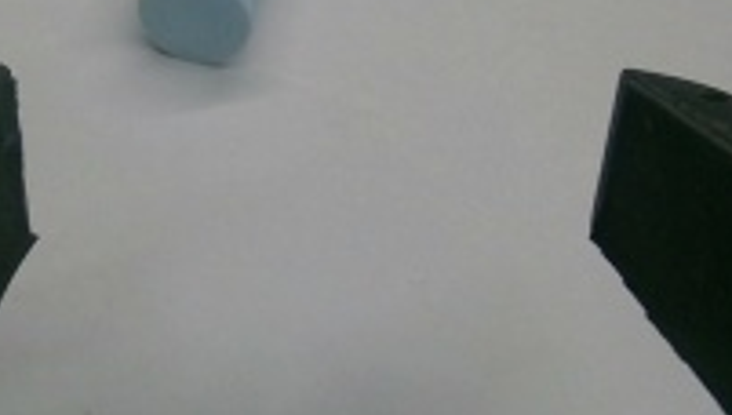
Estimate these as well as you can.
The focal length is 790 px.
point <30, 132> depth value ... 18.1 cm
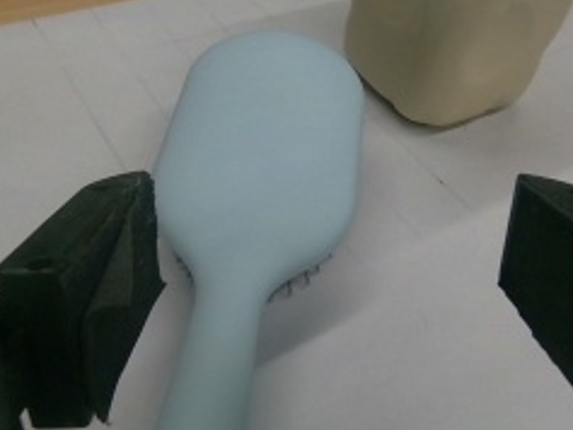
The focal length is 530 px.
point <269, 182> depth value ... 17.7 cm
